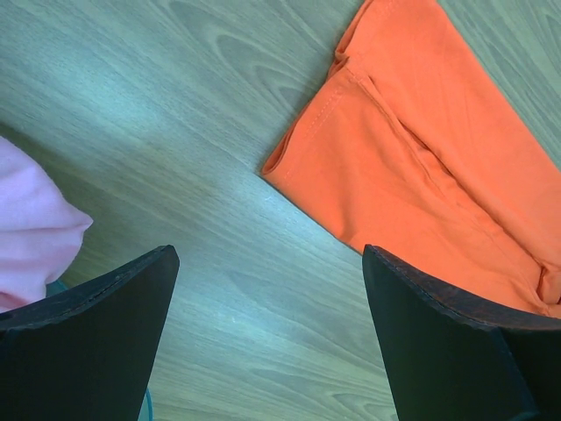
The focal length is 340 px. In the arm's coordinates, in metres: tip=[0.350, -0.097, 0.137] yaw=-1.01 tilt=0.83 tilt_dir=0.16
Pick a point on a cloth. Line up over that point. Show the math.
Cloth: at (409, 157)
Going straight down, the gripper lands at: (211, 216)
Error right in the image ≈ 0.186 m
Error up in the image ≈ 0.046 m
Image right, in the arm's axes = (cos(yaw), sin(yaw)) = (cos(-1.01), sin(-1.01)) = (0.532, -0.847)
Image up, in the arm's axes = (-sin(yaw), cos(yaw)) = (0.847, 0.532)
Move = error right × image right + error up × image up = 0.186 × (0.532, -0.847) + 0.046 × (0.847, 0.532) = (0.138, -0.133) m
New position = tip + move = (0.350, -0.097) + (0.138, -0.133) = (0.488, -0.230) m
Length of the move = √(0.138² + (-0.133)²) = 0.192 m
Lined up to begin with (within 0.02 m)? 0.192 ≥ 0.02, so no
